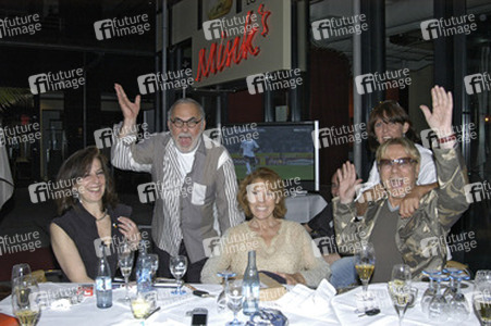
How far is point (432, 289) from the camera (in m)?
1.575
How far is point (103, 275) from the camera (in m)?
1.696
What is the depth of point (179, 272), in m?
1.806
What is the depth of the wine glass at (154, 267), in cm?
189.9
